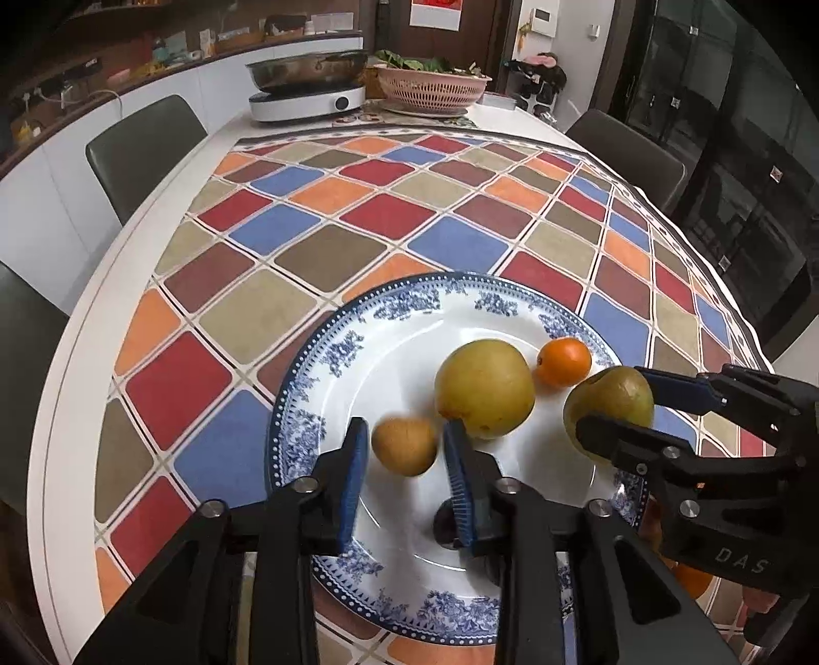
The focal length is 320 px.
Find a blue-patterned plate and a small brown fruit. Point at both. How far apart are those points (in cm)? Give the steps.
Blue-patterned plate: at (327, 353), depth ~ 17.2 cm
Small brown fruit: at (404, 446), depth ~ 10.9 cm
Gap across the image ~ 5.4 cm
Depth gap = 17.2 - 10.9 = 6.3 cm
Straight-line distance = sqrt(gap across the image**2 + depth gap**2) = sqrt(5.4**2 + 6.3**2) = 8.3 cm
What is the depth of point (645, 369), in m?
0.135
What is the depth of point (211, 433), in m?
0.151
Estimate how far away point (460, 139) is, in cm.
44.0
